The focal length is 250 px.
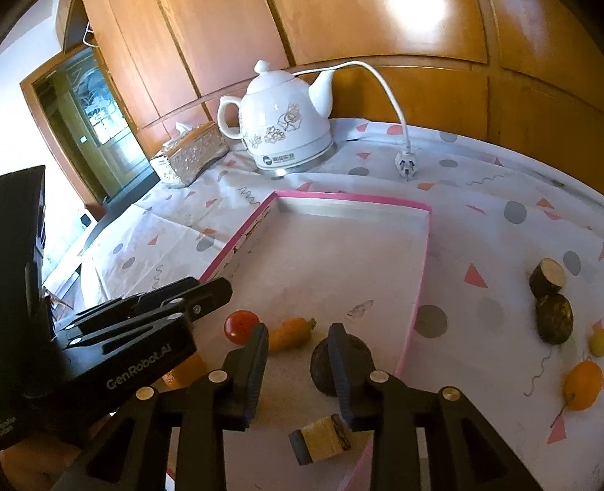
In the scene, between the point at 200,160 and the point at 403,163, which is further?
the point at 200,160

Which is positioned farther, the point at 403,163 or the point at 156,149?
the point at 156,149

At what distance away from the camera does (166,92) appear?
67.1cm

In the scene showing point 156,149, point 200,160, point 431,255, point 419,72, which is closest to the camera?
point 431,255

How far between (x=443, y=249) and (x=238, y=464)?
24.7 cm

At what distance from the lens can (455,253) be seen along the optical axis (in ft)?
0.647

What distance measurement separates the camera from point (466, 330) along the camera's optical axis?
0.148 meters

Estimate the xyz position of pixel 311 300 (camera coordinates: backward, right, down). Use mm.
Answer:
(-203, 8, 46)

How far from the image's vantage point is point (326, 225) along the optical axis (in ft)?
0.868

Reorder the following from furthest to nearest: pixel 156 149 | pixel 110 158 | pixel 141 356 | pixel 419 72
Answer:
1. pixel 110 158
2. pixel 156 149
3. pixel 419 72
4. pixel 141 356

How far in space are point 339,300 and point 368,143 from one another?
12.21 inches

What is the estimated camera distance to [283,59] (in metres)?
0.402

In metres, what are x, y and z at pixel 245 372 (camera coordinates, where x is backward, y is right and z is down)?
(-0.076, -0.020, 0.044)

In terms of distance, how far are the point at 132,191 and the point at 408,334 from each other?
2.917 feet

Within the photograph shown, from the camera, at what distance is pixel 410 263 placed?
20.1 centimetres

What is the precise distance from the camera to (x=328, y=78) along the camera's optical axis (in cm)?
30.5

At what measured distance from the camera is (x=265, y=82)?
1.034 ft

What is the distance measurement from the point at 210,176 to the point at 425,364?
1.653 ft

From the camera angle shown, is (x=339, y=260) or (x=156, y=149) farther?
(x=156, y=149)

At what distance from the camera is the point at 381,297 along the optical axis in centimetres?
18.7

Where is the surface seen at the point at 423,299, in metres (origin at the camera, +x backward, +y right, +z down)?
(-0.177, 0.097, 0.042)

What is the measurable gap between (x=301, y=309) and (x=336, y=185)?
0.170m

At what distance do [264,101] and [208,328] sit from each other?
313 mm
